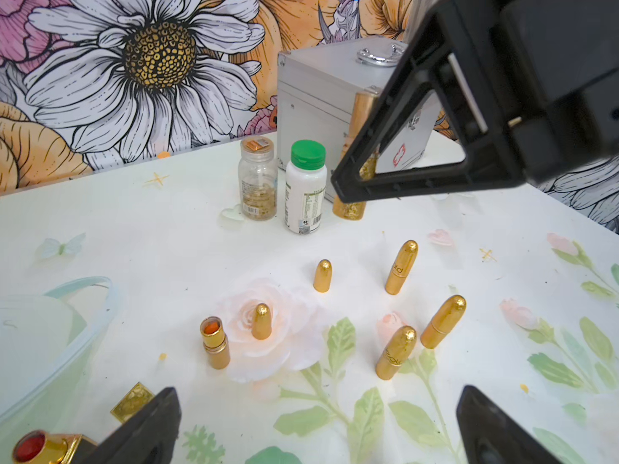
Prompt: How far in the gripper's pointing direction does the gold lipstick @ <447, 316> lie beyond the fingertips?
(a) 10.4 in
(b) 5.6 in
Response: b

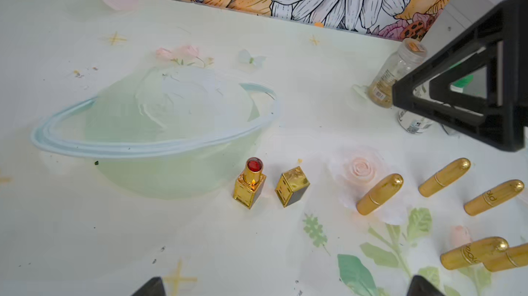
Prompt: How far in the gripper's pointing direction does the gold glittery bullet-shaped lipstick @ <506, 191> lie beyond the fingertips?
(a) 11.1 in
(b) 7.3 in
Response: b

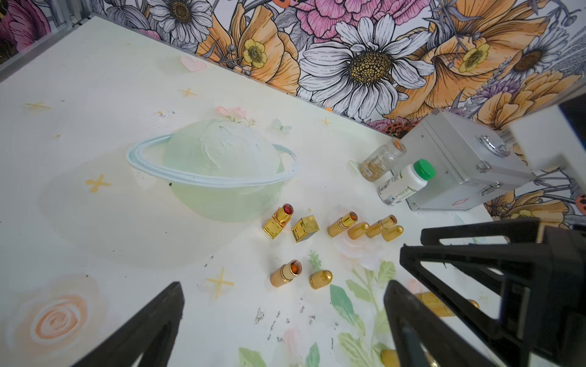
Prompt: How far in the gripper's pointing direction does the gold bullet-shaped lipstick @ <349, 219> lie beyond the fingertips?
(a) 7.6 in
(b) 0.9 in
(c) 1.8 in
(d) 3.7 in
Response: a

